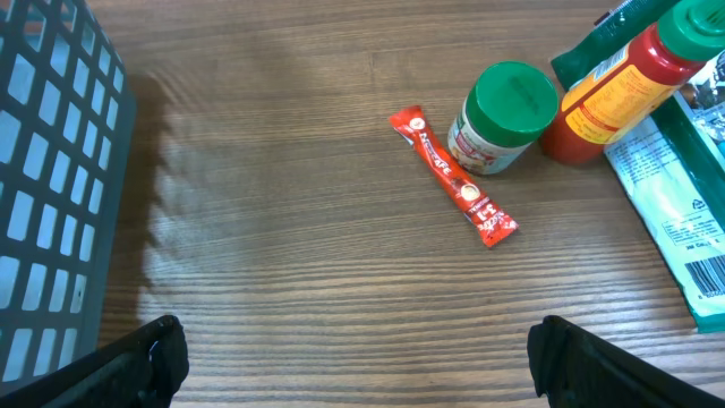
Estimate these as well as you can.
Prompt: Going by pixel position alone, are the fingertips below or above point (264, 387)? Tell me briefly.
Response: The fingertips appear above point (264, 387) in the shot.

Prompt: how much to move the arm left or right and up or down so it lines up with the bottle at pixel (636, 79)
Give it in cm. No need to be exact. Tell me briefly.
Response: 19 cm right and 4 cm up.

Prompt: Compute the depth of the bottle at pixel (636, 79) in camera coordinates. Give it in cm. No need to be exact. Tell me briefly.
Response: Roughly 26 cm.

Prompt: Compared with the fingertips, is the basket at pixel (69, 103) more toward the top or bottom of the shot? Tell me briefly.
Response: The basket at pixel (69, 103) is closer to the top edge than the fingertips.

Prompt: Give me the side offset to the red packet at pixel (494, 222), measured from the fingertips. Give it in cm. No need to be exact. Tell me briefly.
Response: Probably 12 cm right.

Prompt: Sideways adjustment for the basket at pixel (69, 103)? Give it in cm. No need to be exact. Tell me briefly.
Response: 20 cm left, approximately.

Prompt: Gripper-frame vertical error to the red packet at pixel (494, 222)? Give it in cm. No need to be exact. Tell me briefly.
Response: Shift 8 cm down.

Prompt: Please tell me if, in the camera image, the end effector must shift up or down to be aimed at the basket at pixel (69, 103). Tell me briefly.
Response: Move the hand up.

